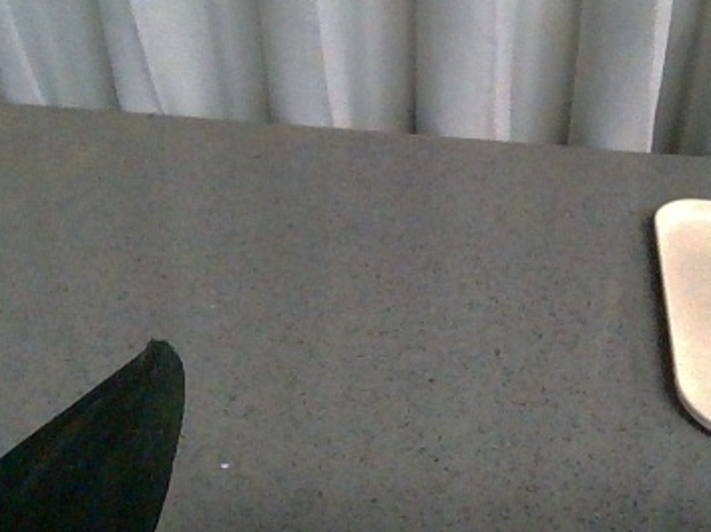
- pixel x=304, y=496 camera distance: 39 cm
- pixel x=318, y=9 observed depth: 63 cm
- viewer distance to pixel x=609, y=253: 54 cm
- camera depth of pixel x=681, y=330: 47 cm
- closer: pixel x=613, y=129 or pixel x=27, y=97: pixel x=613, y=129
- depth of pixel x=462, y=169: 65 cm
